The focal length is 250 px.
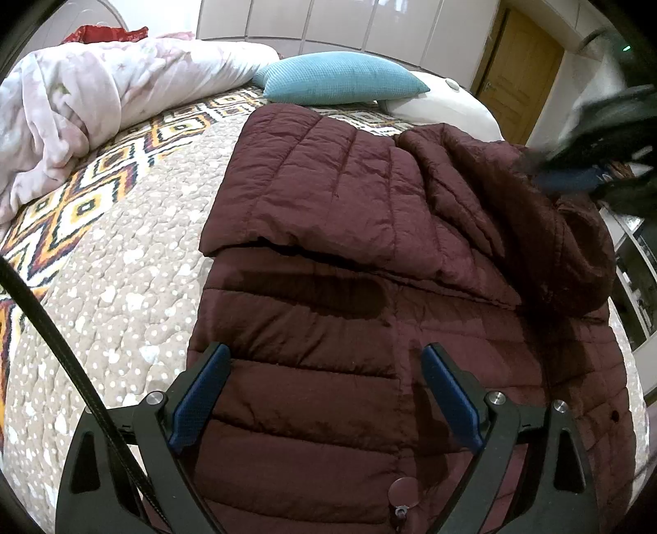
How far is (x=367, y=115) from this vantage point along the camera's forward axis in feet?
1.864

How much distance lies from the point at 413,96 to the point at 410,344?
2.263 ft

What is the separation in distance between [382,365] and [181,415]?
0.093m

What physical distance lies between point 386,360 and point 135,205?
0.813 ft

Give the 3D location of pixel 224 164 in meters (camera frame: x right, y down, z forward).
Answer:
(-0.117, -0.126, 0.254)

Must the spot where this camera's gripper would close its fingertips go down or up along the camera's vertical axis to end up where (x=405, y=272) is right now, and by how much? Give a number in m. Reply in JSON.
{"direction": "up", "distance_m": 0.036}

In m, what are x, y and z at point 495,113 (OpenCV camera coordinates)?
(1.791, -1.721, 1.829)

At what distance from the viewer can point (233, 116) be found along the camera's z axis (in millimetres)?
407

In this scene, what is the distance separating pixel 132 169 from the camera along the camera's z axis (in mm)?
239

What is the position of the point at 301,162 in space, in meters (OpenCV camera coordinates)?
(-0.016, -0.072, 0.150)

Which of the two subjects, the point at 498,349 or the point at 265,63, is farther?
the point at 265,63

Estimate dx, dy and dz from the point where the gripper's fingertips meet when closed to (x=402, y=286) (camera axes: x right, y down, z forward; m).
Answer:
(0.047, -0.028, 0.021)

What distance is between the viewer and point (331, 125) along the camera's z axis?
18.5 cm

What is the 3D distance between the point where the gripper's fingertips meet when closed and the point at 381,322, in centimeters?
3.1

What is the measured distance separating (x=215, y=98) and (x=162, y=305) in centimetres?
64.7

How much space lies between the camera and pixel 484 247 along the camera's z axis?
0.155 meters

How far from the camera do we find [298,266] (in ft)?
0.448

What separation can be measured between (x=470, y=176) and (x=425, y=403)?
0.542 ft

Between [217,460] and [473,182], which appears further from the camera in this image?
[473,182]

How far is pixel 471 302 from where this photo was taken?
0.156 metres

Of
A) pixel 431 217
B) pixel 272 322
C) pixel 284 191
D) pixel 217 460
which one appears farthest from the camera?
pixel 431 217

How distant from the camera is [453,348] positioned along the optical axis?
13.3cm

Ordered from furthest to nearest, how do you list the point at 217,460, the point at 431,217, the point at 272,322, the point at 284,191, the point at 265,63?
1. the point at 265,63
2. the point at 431,217
3. the point at 284,191
4. the point at 272,322
5. the point at 217,460

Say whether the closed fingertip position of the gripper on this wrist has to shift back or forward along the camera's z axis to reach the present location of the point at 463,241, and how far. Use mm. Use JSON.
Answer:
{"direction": "forward", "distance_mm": 24}

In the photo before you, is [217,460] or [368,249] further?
[368,249]

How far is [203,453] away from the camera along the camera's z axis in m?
0.070

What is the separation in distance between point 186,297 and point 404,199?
0.152 m
